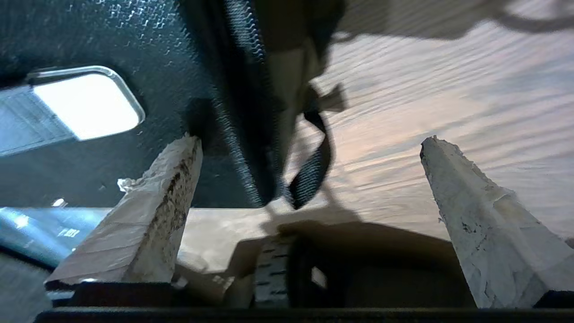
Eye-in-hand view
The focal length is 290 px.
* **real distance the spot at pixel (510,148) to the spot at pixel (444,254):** 24.4 centimeters
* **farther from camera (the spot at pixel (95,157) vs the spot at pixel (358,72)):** The spot at pixel (358,72)
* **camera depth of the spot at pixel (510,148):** 29.9 centimeters
